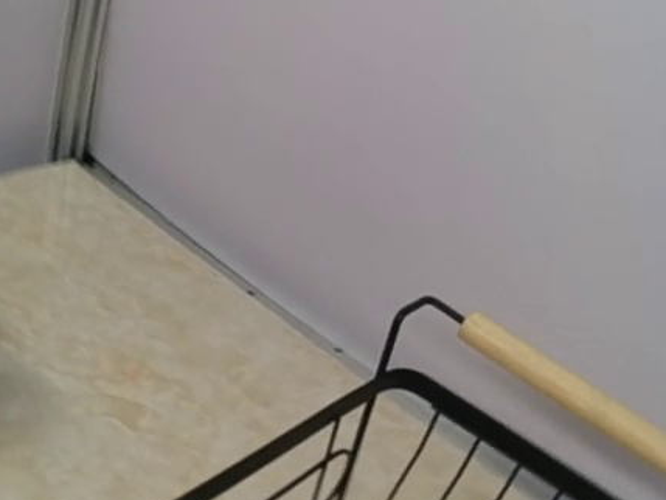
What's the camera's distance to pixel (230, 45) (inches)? 28.1 inches
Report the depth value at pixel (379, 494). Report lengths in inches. 22.1 inches
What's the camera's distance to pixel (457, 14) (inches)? 22.5 inches
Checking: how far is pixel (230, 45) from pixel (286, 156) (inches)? 4.6 inches
